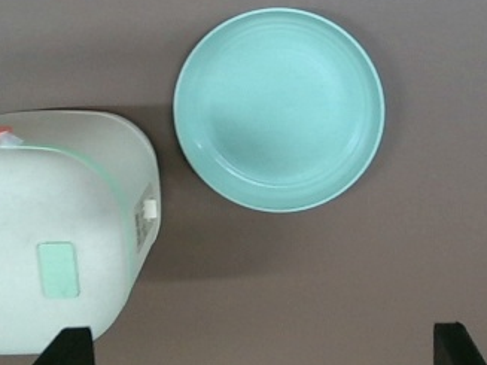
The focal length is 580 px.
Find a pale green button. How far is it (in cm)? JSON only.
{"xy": [55, 255], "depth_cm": 40.7}
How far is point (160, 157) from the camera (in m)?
0.585
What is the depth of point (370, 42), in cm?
55.8
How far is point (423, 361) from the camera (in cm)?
64.7
